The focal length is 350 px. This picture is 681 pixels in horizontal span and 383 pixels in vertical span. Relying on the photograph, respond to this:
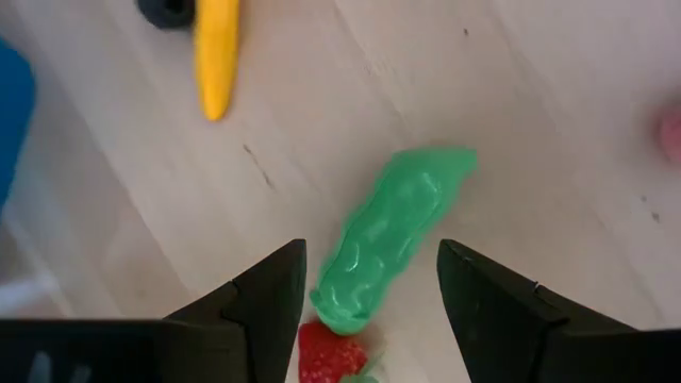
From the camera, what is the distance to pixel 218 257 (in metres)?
0.169

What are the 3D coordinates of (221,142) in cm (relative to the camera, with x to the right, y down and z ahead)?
(-5.6, -2.4, 15.7)

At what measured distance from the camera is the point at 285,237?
15.7cm

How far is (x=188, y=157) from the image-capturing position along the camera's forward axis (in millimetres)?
163

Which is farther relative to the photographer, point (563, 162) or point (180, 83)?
point (180, 83)

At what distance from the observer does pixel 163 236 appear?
6.90 inches

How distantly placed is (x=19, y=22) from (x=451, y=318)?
243 mm

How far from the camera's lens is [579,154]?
0.122 m

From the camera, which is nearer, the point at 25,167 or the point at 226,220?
the point at 226,220

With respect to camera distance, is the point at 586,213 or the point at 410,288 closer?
the point at 586,213

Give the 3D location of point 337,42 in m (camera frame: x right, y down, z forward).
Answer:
(-0.002, -0.061, 0.136)

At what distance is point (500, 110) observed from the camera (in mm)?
126

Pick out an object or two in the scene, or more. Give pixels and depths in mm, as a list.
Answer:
- strawberry [330,353]: 139 mm
- green cucumber [388,239]: 118 mm

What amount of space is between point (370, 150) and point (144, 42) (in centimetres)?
11.8

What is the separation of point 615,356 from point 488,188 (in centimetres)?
9.2

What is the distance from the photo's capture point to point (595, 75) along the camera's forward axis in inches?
4.58

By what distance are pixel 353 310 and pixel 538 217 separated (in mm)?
78

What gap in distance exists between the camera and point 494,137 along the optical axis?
128 mm
